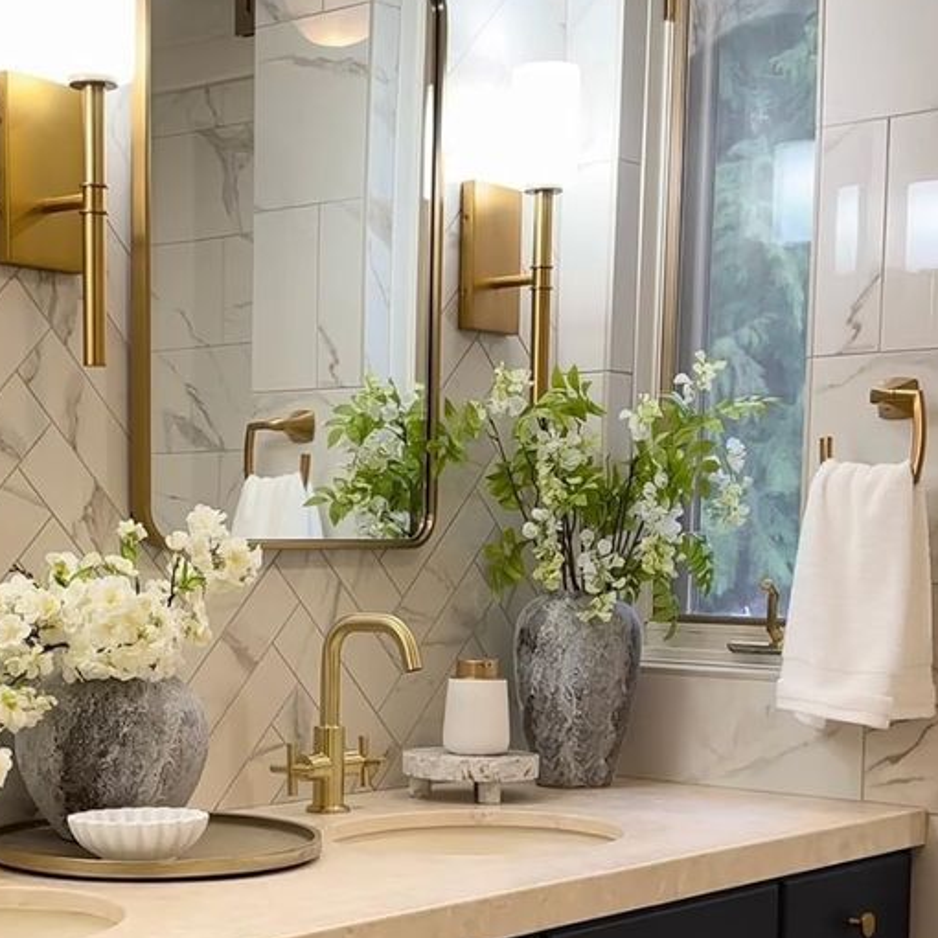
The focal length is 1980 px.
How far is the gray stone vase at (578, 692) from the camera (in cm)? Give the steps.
Endpoints: (579, 598), (555, 789)
Physical size ≈ 26.3 cm
Size in pixels = √((579 - 555)² + (789 - 598)²) = 193 px
Depth = focal length × physical size / size in pixels = 1980 × 26.3 / 193 = 269.8 cm
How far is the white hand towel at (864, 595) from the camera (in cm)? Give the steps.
Endpoints: (864, 464), (858, 727)
Physical size ≈ 34.1 cm
Size in pixels = √((864 - 858)² + (727 - 464)²) = 263 px
Depth = focal length × physical size / size in pixels = 1980 × 34.1 / 263 = 256.7 cm
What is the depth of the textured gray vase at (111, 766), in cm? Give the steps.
Endpoints: (13, 756), (207, 756)
Physical size ≈ 20.7 cm
Size in pixels = 207 - 13 = 194 px
Depth = focal length × physical size / size in pixels = 1980 × 20.7 / 194 = 211.3 cm
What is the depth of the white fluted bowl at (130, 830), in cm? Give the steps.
Endpoints: (68, 828), (207, 828)
Physical size ≈ 14.2 cm
Size in pixels = 207 - 68 = 139 px
Depth = focal length × physical size / size in pixels = 1980 × 14.2 / 139 = 202.3 cm
